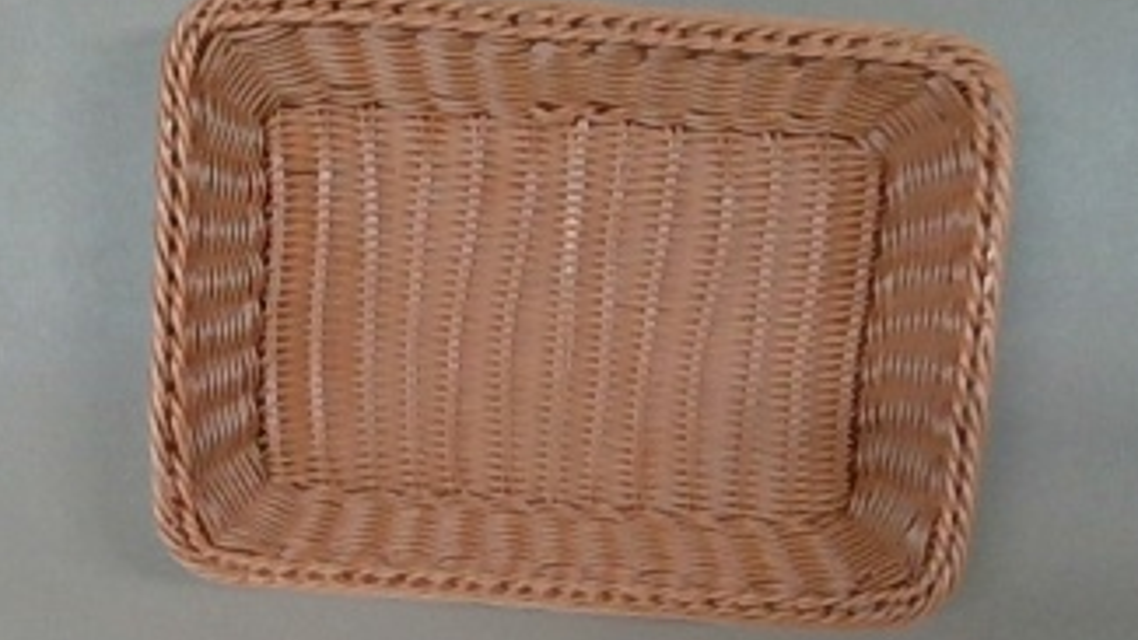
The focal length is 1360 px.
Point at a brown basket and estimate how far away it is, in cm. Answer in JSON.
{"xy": [569, 302], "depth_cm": 61.1}
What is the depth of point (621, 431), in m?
0.620
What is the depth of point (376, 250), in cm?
60.9
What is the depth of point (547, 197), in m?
0.604
